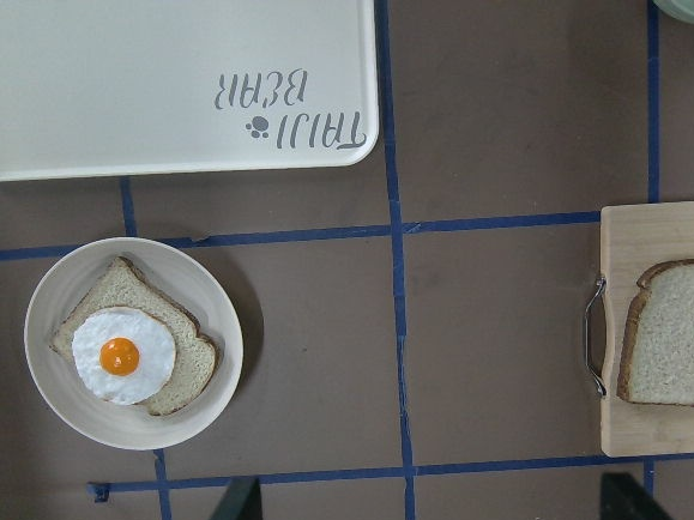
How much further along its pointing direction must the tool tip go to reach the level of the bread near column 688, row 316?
339mm
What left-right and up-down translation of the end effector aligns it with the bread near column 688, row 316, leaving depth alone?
right by 259mm and up by 0mm
